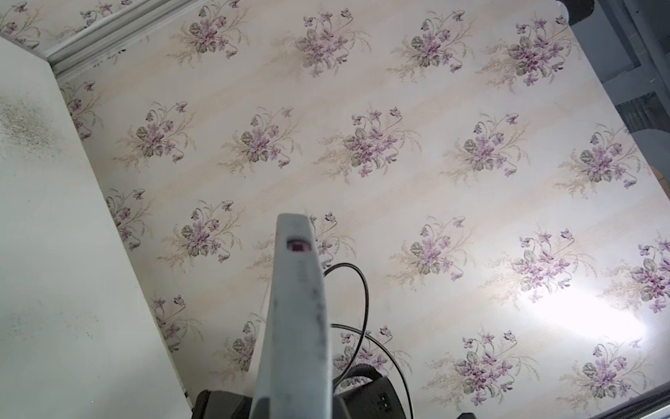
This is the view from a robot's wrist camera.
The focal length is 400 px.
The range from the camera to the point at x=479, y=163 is 0.800 m.
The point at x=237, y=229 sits 0.783 m from the camera.
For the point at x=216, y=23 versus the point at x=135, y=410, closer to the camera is the point at x=135, y=410.
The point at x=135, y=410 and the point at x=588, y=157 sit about 0.878 m from each other.
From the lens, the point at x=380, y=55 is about 0.794 m away.
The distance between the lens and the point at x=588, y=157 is 0.805 m.
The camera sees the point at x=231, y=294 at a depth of 0.781 m.
